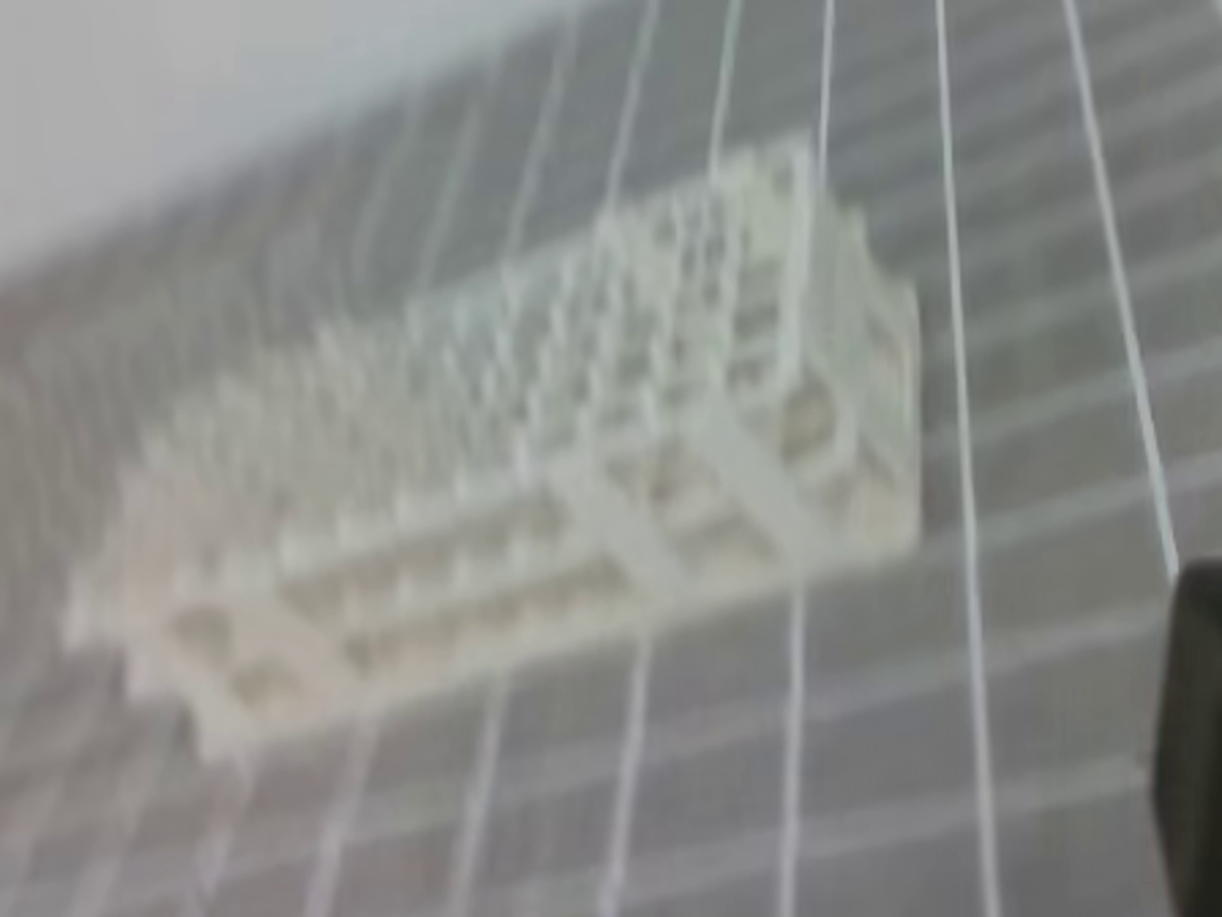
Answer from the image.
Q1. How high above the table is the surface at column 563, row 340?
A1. It's 6.6 cm up.

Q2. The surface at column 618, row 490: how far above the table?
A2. It's 5.5 cm up.

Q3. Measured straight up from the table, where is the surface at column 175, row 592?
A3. It's 7.0 cm up.

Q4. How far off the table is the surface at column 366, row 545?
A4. It's 6.4 cm up.

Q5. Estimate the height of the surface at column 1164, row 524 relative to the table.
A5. Its height is 0.0 cm.

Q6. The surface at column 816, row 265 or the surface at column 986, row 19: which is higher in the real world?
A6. The surface at column 816, row 265 is higher.

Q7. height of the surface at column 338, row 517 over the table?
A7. Its height is 6.7 cm.

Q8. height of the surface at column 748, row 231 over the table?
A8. Its height is 6.4 cm.

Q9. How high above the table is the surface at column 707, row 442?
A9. It's 6.0 cm up.

